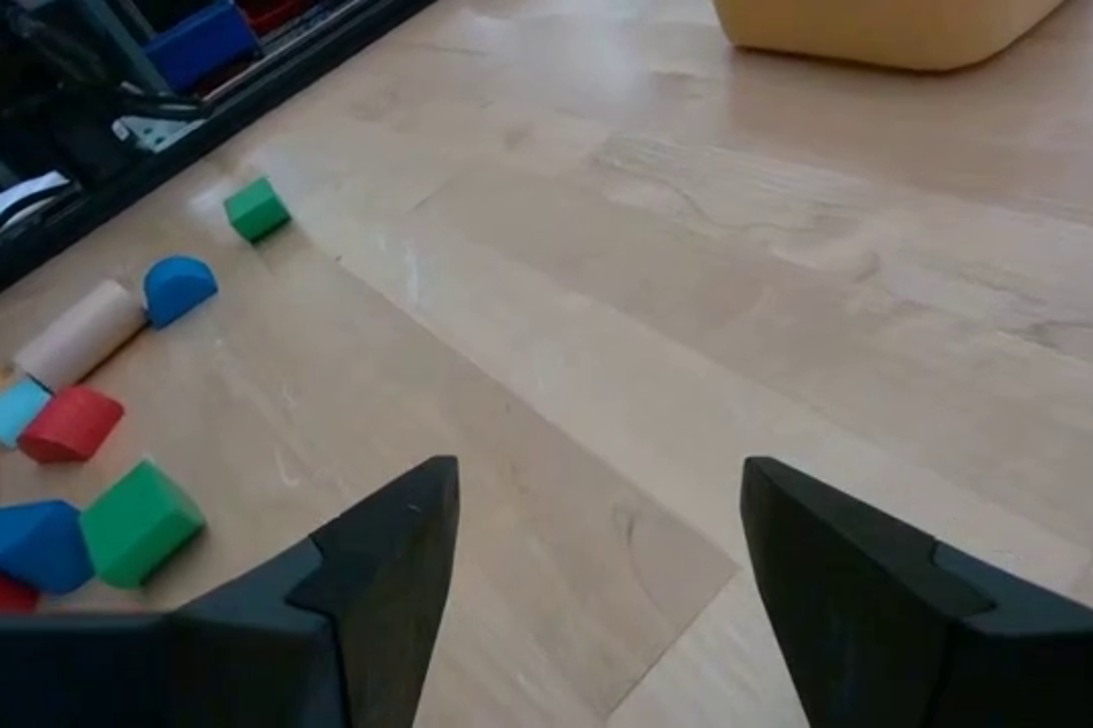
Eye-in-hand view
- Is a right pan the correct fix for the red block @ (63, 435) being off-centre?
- No
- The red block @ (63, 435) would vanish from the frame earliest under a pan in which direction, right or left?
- Right
